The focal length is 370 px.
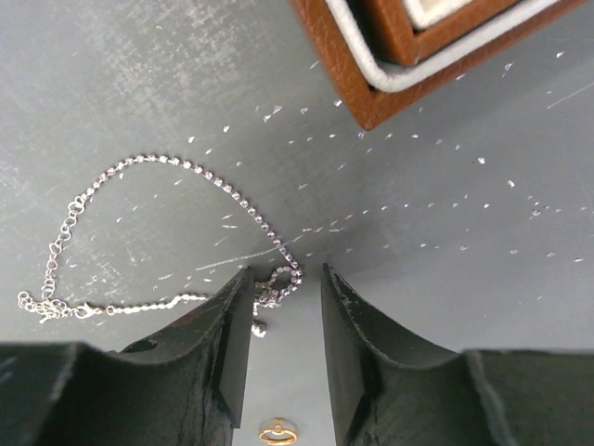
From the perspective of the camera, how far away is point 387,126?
124 mm

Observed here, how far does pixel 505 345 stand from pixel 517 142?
101 millimetres

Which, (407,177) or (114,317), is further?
(114,317)

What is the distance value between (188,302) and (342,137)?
97 millimetres

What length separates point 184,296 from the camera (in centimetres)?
15.8

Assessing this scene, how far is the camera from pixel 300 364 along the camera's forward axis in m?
0.18

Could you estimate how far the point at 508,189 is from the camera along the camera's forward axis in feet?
0.44

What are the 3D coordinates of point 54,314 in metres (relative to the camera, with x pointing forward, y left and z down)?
(0.162, 0.109, 0.040)

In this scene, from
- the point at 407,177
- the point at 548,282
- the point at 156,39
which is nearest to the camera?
the point at 156,39

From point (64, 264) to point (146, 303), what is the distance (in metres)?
0.04

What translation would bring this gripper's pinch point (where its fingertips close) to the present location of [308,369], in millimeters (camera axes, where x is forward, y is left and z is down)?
(31, -10, 51)

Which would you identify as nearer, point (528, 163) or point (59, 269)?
point (528, 163)

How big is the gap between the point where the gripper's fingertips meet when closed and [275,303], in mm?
18

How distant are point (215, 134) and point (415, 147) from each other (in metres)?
0.07

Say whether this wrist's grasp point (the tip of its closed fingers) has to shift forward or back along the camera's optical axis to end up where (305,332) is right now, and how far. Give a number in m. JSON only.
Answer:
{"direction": "forward", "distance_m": 0.019}

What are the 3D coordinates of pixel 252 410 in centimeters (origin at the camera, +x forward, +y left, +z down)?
(19.5, 2.4, 9.9)

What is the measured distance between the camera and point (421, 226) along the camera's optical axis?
142 mm

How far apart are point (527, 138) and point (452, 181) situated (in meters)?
0.03

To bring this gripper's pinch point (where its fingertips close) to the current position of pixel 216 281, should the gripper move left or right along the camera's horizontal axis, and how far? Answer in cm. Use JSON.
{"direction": "left", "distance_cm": 3.0}

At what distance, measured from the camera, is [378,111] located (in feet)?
0.21

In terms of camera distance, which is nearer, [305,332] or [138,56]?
[138,56]

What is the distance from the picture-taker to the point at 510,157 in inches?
5.07

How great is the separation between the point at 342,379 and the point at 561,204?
0.12 metres

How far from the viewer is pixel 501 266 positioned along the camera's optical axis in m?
0.15

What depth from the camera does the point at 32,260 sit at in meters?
0.15

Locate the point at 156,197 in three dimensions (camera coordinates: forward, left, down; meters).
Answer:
(0.136, 0.053, -0.011)

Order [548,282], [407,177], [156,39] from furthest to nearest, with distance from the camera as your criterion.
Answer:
1. [548,282]
2. [407,177]
3. [156,39]
